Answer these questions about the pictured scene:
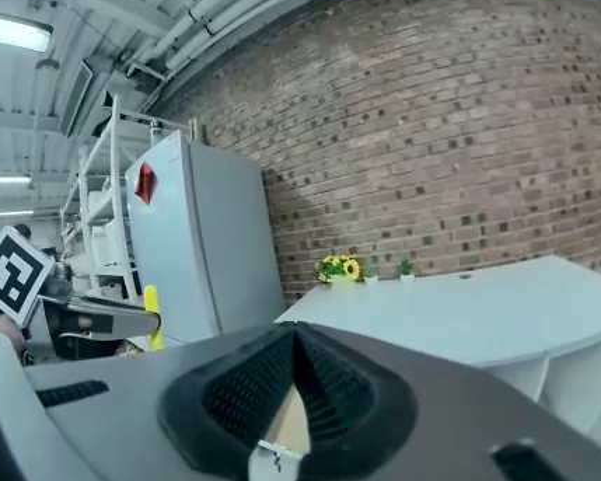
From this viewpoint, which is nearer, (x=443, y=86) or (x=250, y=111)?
(x=443, y=86)

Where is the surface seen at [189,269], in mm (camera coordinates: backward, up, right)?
(-696, -108, -390)

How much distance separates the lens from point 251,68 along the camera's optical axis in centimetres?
114.2

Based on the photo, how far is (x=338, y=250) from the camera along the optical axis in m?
1.083

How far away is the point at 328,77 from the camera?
954 mm

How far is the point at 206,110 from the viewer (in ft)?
4.444

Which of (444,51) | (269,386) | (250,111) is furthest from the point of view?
(250,111)

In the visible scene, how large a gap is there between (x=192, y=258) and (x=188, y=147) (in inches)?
16.24

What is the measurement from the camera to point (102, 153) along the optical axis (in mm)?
1061

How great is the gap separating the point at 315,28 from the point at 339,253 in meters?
1.338

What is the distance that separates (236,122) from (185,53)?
0.712m

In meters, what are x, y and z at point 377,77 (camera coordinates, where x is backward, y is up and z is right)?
(-0.853, 0.802, 0.392)

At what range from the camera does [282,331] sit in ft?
0.324

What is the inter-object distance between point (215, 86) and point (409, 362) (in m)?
1.847

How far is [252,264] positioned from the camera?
0.983 metres

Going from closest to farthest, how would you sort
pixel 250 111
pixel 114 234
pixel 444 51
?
1. pixel 444 51
2. pixel 114 234
3. pixel 250 111

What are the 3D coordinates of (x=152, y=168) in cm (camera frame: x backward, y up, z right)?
(-73.1, 28.7, -61.2)

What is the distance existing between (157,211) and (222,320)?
0.503 metres

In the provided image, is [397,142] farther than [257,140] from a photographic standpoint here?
No

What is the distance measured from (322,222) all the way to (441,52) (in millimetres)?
1068

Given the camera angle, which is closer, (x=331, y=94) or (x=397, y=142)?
(x=397, y=142)

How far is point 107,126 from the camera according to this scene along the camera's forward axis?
0.872 meters

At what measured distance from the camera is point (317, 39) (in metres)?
0.934
